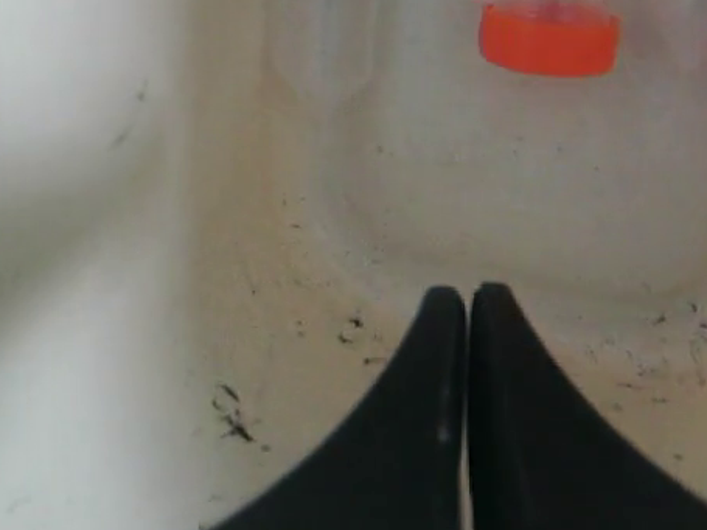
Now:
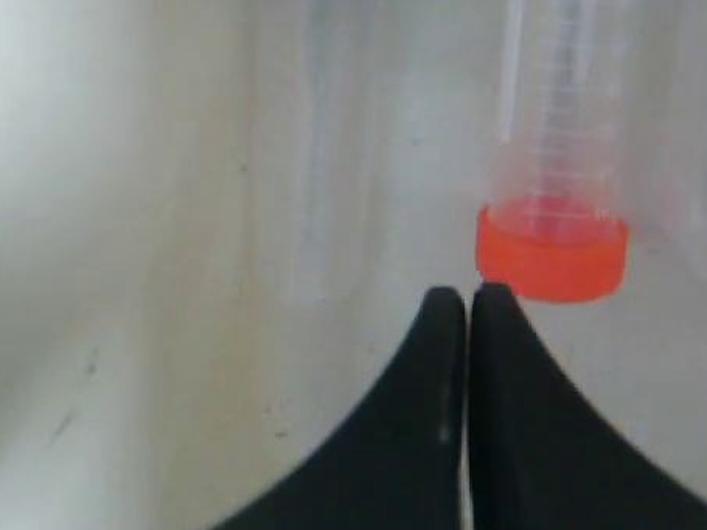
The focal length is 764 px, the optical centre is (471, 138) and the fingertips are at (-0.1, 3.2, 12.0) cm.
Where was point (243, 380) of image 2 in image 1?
[261, 171]
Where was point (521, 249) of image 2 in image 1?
[524, 27]
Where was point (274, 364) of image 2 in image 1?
[290, 159]
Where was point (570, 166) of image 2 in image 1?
out of view
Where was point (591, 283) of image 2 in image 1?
[587, 60]
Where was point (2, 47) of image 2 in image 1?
out of view
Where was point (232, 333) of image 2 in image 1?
[253, 122]
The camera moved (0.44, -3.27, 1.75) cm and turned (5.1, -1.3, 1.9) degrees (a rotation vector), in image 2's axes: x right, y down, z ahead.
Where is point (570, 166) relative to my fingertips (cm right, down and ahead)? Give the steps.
Match in image 1: out of view, so can't triangulate
Estimated depth ~ 19.2 cm
Right of the camera = (x - centre x) * depth / focal length = (570 - 471) * 19.2 / 764 = 2.5 cm
Down from the camera = (y - centre y) * depth / focal length = (166 - 138) * 19.2 / 764 = 0.7 cm
From the fingertips = (right, down, depth) - fingertips = (2.5, 0.7, 19.2) - (-0.1, 3.2, 12.0) = (2.6, -2.5, 7.2) cm
If I closed now, would that point be between the fingertips? no
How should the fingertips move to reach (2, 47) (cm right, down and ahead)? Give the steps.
Match in image 1: out of view, so can't triangulate
Estimated depth ~ 11.6 cm
Right of the camera = (x - centre x) * depth / focal length = (2 - 471) * 11.6 / 764 = -7.1 cm
Down from the camera = (y - centre y) * depth / focal length = (47 - 138) * 11.6 / 764 = -1.4 cm
From the fingertips = (right, down, depth) - fingertips = (-7.1, -1.4, 11.6) - (-0.1, 3.2, 12.0) = (-7.0, -4.6, -0.4) cm
If I closed now, would that point be between the fingertips? no
